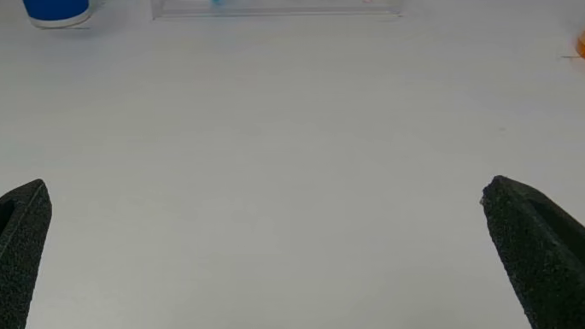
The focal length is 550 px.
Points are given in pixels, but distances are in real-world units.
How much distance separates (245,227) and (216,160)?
0.217 ft

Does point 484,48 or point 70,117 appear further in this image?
point 484,48

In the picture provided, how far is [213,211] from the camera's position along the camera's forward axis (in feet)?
1.040

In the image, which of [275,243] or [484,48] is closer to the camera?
[275,243]

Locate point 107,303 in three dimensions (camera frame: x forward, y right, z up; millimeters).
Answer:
(260, -92, -69)

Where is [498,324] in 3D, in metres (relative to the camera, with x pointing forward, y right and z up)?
(0.264, 0.096, -0.075)

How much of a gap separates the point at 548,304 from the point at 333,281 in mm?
185

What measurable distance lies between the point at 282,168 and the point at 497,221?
238mm

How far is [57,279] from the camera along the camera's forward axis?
270 millimetres

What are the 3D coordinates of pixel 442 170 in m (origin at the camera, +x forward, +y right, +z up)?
(0.358, 0.093, -0.005)

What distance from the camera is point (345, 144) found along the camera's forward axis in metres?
0.377

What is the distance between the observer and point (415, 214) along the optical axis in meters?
0.324

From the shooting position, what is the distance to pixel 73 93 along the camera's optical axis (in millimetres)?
419

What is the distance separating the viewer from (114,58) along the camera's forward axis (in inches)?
18.33

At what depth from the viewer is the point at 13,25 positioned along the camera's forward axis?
0.518 m

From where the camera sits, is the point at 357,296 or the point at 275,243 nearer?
the point at 357,296

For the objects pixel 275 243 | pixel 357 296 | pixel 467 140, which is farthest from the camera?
pixel 467 140

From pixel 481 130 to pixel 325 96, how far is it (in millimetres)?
111

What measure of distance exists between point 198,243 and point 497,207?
20.2cm

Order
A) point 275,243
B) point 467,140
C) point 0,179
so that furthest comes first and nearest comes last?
point 467,140 → point 0,179 → point 275,243

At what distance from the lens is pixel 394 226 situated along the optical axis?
1.033ft

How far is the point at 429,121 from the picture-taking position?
0.404m
